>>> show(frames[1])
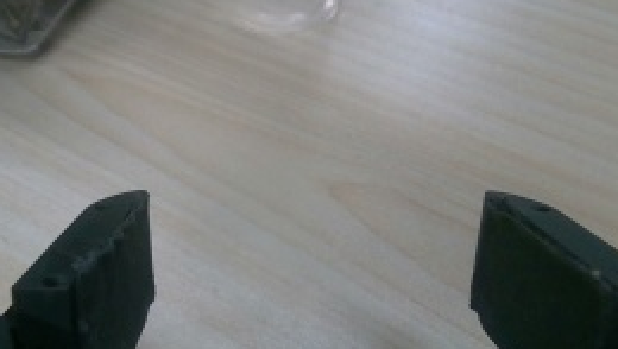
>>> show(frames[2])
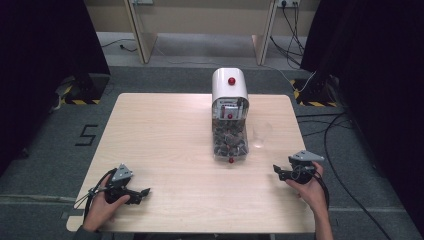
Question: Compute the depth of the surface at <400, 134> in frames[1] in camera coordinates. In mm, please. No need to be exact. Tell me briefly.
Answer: Somewhere near 167 mm.

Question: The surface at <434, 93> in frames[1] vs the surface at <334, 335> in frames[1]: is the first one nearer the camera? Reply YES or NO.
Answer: NO

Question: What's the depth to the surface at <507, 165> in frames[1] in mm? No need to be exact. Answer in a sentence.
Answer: The surface at <507, 165> in frames[1] sits about 164 mm away.

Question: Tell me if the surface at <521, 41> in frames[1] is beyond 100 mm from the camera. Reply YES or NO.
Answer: YES

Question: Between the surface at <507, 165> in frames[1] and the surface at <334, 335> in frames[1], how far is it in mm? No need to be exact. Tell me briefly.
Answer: About 78 mm.

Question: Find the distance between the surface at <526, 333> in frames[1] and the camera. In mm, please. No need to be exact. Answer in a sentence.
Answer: It's about 83 mm away.

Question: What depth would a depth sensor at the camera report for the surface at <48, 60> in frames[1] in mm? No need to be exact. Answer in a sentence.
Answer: The depth is 171 mm.

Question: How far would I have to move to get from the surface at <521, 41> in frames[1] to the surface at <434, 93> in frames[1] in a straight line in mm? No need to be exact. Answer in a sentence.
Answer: They're about 46 mm apart.

